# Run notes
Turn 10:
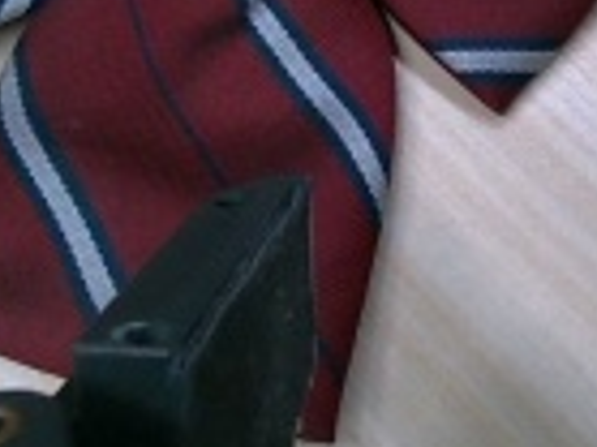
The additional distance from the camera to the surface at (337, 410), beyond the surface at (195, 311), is 0.054 metres.
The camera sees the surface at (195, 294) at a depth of 0.074 metres.
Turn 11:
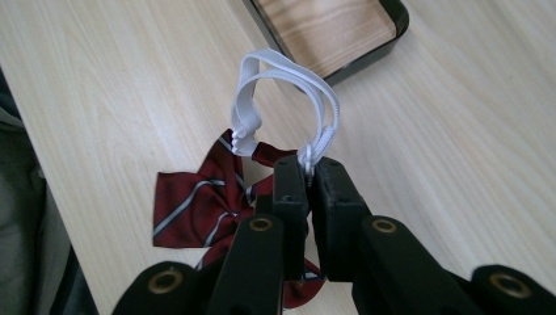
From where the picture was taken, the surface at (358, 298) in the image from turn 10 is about 0.129 metres away.
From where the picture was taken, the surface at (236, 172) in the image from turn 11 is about 0.220 metres away.
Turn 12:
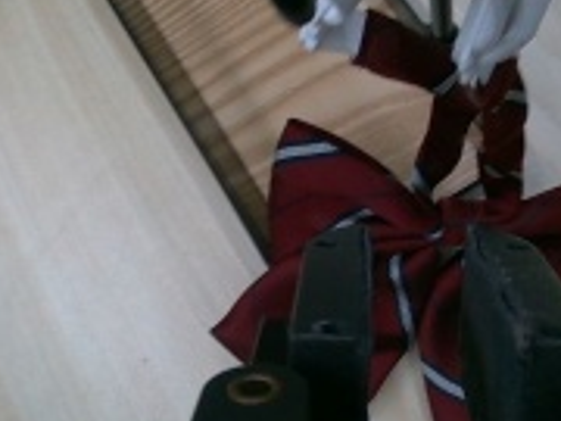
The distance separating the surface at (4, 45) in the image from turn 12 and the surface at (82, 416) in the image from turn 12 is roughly 0.170 metres.
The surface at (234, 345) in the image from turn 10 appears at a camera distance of 0.075 metres.
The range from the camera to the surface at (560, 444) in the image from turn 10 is 0.118 metres.
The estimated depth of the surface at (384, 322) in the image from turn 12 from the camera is 0.244 metres.
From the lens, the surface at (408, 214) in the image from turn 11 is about 0.227 metres away.
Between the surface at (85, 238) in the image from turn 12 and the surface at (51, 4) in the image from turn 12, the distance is 0.112 metres.
